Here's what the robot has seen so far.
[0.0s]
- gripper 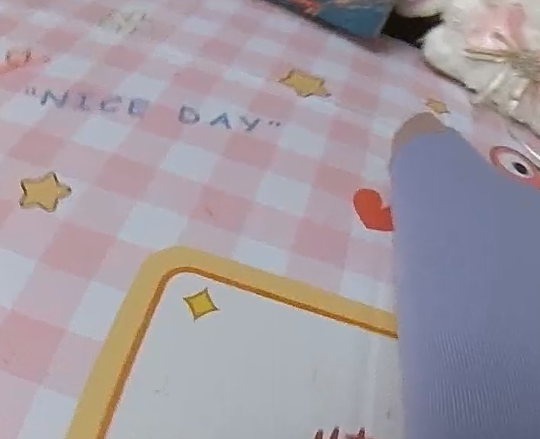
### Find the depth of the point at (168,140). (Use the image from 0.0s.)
It's about 30.8 centimeters away.

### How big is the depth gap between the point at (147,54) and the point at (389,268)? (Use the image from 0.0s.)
The point at (147,54) is 8.8 centimeters farther back.

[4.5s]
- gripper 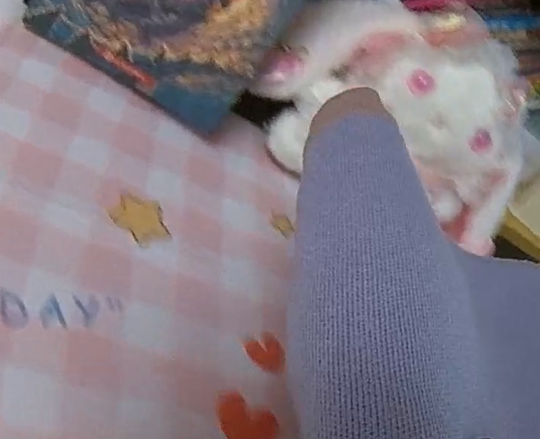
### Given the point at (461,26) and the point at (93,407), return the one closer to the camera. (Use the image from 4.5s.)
I'd say the point at (93,407).

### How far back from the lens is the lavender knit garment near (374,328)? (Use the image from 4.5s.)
Looks like 13.4 centimeters.

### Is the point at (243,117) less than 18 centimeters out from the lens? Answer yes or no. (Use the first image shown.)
no

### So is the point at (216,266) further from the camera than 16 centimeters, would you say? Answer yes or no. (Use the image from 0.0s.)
yes

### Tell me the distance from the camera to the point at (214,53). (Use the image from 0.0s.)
The point at (214,53) sits about 38.9 centimeters away.

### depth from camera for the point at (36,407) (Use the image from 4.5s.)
Approximately 20.7 centimeters.

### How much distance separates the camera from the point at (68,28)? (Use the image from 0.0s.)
It's about 37.1 centimeters away.

